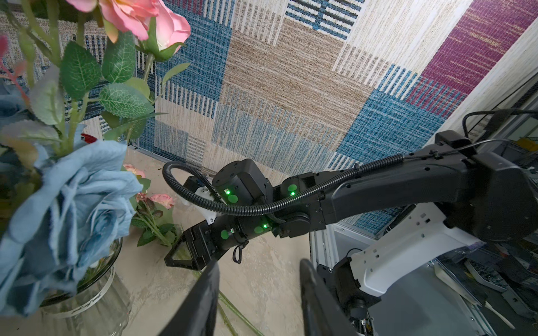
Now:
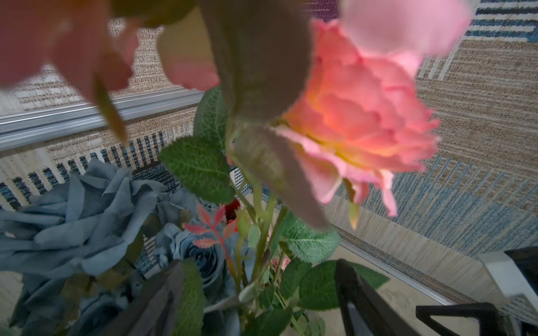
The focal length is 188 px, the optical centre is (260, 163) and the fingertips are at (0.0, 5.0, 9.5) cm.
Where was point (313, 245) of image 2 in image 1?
[126, 105]
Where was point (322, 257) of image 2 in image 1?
[136, 115]
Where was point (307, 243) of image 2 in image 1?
[122, 104]
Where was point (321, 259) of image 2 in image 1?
[134, 116]
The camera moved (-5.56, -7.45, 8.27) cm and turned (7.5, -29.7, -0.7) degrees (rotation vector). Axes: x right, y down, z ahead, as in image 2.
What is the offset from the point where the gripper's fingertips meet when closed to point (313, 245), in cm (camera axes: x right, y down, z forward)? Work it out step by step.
Match in image 1: (126, 105)
Lens distortion: small, but non-square pixels can throw off triangulation
Depth ~ 12.7 cm
Right of the camera ~ 3.6 cm
Down from the camera ~ 5.2 cm
Offset = (right, down, depth) - fingertips = (3.6, 5.2, 12.7) - (0.0, 5.0, 9.5) = (3.6, 0.2, 3.2) cm
Would closing now pinch that exact spot? no
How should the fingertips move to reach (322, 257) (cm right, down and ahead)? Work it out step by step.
Match in image 1: (136, 115)
Lens distortion: small, but non-square pixels can throw off triangulation
Depth ~ 12.7 cm
Right of the camera ~ 4.2 cm
Down from the camera ~ 6.0 cm
Offset = (right, down, depth) - fingertips = (4.2, 6.0, 12.7) - (0.0, 5.0, 9.5) = (4.2, 1.0, 3.2) cm
Would closing now pinch that exact spot? no
